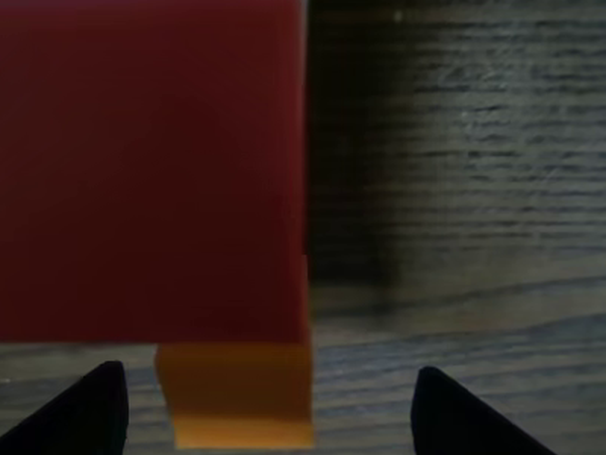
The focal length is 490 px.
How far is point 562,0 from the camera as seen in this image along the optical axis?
74 millimetres

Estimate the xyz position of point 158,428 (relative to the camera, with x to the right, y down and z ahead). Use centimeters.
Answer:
(-3.9, 5.4, 13.0)

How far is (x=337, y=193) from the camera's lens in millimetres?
91

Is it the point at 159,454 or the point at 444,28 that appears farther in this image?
the point at 159,454

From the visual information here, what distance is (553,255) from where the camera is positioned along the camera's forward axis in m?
0.100

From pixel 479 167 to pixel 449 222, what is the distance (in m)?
0.012

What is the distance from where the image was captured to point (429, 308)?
10.7 cm

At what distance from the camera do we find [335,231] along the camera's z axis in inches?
3.75

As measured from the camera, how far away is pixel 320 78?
0.258 feet

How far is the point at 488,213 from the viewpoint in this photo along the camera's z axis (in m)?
0.094

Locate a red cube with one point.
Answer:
[93,137]

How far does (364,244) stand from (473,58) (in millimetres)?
38

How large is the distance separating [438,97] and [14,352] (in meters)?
0.108

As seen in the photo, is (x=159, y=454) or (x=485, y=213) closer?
(x=485, y=213)

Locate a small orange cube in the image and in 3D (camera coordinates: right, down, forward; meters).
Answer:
[237,393], at (-0.011, 0.028, 0.082)

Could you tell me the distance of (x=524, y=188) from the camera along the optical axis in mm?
92

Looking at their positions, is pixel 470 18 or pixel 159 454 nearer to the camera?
pixel 470 18

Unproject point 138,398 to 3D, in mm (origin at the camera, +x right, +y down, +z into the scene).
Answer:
(-42, 43, 122)
